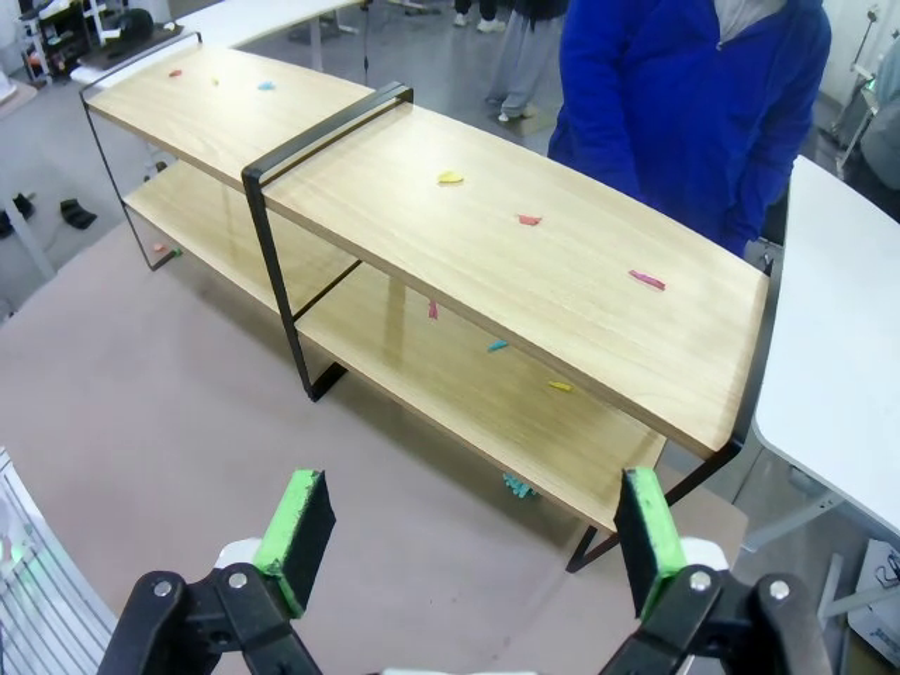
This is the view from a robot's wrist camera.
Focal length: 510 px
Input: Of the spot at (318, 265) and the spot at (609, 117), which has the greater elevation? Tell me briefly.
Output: It's the spot at (609, 117).
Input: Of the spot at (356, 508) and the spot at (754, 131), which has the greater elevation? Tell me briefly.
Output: The spot at (754, 131) is higher.
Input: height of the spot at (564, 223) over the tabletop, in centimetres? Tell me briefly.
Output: It's 34 cm up.
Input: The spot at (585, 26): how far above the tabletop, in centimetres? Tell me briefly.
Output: It's 41 cm up.
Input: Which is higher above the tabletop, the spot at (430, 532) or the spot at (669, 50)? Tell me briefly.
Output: It's the spot at (669, 50).
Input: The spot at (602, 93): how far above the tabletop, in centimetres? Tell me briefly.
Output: It's 34 cm up.
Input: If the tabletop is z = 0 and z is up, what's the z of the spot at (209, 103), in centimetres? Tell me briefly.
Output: Its height is 34 cm.
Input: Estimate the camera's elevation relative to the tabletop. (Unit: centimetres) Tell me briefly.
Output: It's 59 cm up.
